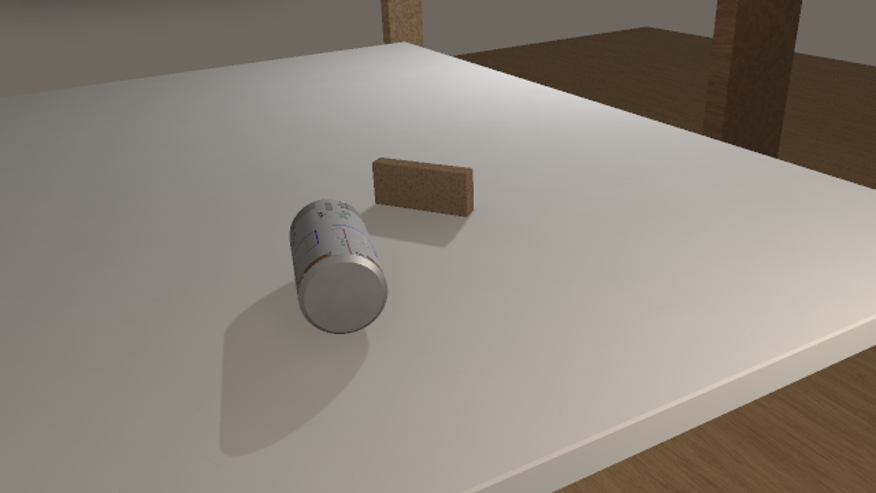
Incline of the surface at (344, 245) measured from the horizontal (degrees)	10 deg
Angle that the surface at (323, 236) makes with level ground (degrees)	13 deg
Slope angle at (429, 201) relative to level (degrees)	90 deg
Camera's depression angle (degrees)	25 deg
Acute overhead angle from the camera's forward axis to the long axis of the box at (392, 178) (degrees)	63 deg
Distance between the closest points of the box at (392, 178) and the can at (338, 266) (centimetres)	12.5 centimeters
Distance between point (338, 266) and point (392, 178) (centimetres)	25.7 centimeters
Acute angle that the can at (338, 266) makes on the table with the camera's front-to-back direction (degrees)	12 deg
